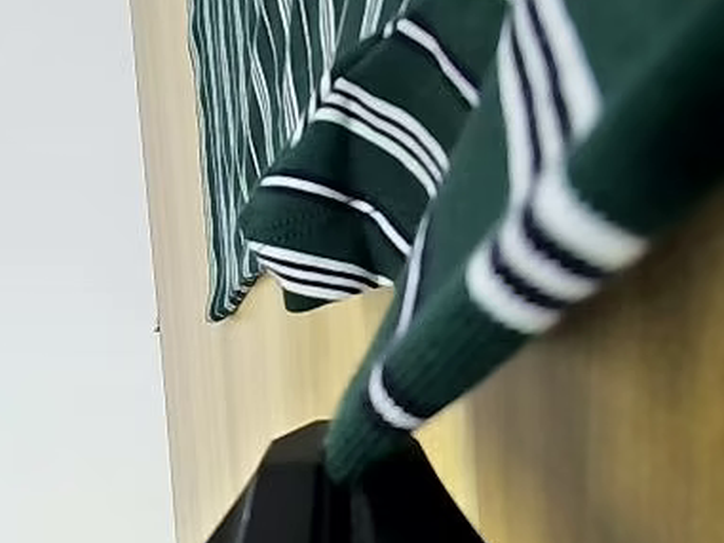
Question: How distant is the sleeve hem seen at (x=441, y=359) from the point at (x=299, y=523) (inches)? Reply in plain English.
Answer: Approximately 1.0 inches.

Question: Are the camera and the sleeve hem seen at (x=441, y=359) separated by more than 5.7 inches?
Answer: no

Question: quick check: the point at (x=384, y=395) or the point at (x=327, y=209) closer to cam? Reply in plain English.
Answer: The point at (x=384, y=395), it seems.

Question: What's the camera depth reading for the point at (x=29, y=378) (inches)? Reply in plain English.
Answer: I'd say 26.3 inches.

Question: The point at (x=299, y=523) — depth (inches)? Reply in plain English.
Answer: The depth is 2.5 inches.

